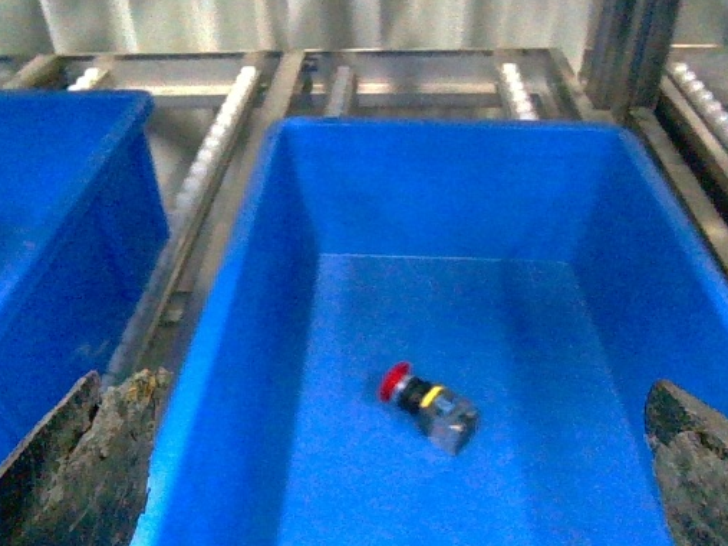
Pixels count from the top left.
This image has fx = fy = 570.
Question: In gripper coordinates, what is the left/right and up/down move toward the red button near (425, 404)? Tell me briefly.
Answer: Go 2.0 inches to the right and 10.2 inches down.

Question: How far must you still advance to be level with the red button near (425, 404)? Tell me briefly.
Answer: About 10.5 inches along the axis.

